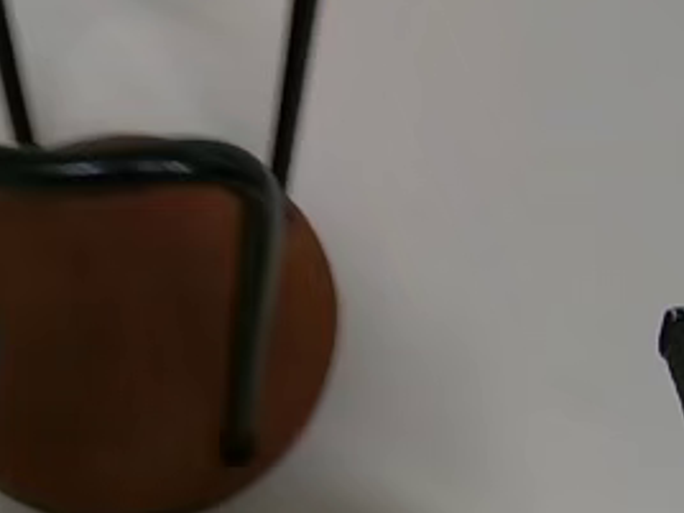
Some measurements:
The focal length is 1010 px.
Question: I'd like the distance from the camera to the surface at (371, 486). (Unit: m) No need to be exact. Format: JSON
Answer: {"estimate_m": 0.24}

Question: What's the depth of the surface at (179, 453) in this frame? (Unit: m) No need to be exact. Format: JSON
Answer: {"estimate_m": 0.23}

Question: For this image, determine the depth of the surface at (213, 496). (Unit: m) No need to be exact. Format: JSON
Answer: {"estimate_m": 0.23}

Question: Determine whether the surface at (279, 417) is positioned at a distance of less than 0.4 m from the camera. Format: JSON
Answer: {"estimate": true}

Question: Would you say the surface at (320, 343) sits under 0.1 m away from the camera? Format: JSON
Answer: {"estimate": false}

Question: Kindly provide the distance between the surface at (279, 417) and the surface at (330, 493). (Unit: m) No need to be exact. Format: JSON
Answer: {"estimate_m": 0.02}

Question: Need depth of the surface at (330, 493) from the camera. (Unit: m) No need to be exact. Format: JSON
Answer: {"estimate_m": 0.23}

